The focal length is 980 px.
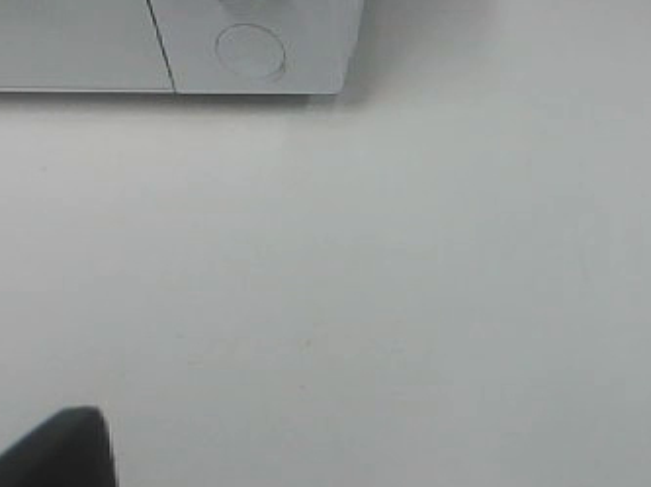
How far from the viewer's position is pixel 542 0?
23.20 inches

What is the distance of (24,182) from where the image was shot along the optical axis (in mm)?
526

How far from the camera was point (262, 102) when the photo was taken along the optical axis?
0.553 m

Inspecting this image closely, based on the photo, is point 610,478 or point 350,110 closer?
point 610,478

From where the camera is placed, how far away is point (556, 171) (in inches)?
19.35

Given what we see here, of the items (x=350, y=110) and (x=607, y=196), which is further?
(x=350, y=110)

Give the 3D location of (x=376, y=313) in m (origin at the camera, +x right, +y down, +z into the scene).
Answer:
(0.023, 0.032, 0.443)

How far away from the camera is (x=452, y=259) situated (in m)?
0.460

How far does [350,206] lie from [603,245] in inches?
4.95

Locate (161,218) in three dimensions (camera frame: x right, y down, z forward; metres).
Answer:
(-0.082, -0.013, 0.498)

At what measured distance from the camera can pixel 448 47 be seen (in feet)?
1.859

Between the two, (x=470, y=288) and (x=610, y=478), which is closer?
(x=610, y=478)

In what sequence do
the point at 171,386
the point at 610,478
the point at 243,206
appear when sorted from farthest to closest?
the point at 243,206, the point at 171,386, the point at 610,478

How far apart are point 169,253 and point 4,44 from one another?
0.152m

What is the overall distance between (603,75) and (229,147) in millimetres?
212

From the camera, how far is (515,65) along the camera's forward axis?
1.804 feet

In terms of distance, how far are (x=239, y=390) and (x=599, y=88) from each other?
0.860 feet

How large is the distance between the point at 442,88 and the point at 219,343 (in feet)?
0.658

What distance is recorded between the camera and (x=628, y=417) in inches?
15.53

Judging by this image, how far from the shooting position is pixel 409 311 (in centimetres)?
44.2

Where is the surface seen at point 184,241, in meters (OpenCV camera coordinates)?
(-0.068, -0.001, 0.486)

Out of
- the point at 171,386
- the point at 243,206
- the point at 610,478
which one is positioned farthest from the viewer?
the point at 243,206

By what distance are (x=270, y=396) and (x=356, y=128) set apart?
17.3 centimetres
